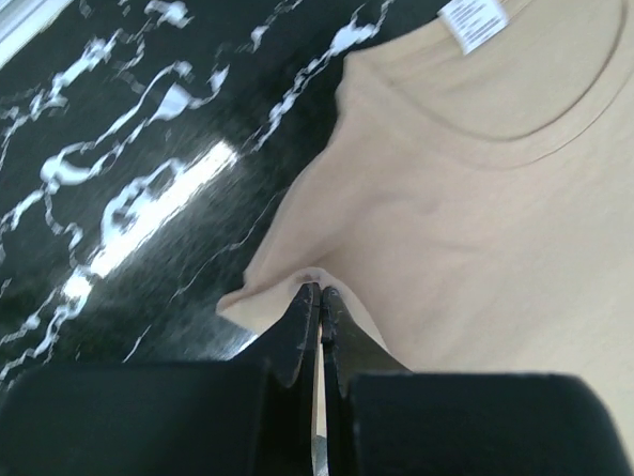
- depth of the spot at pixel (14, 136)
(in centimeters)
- Close to 23.6 centimeters.
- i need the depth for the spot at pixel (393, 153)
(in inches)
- The spot at pixel (393, 153) sits about 10.0 inches away.
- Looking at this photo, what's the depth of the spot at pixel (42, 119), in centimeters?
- About 23.7 centimeters from the camera.
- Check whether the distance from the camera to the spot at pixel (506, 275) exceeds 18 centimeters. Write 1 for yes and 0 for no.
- 1
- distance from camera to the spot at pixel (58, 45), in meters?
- About 0.232 meters from the camera.
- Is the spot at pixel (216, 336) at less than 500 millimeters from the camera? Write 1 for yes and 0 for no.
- 1
